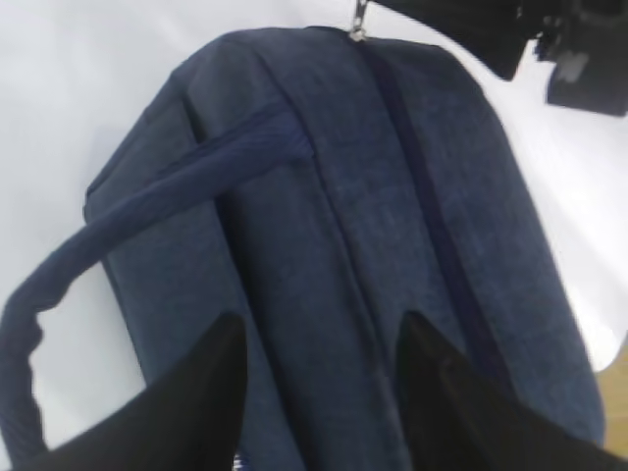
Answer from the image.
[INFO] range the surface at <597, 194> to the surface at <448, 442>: 21 inches
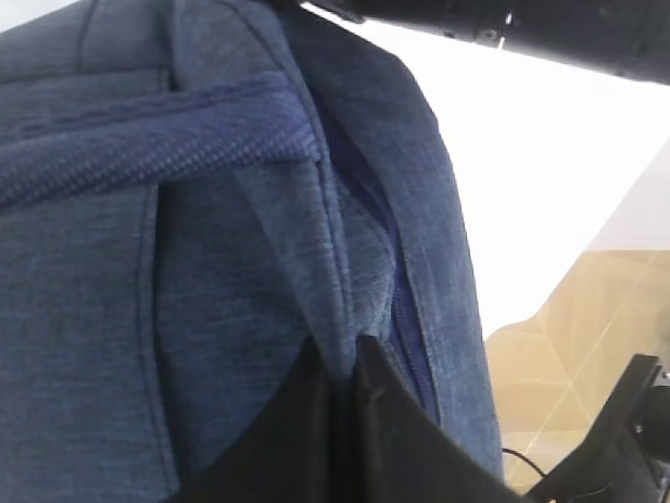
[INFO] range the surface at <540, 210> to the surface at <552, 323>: 54 inches
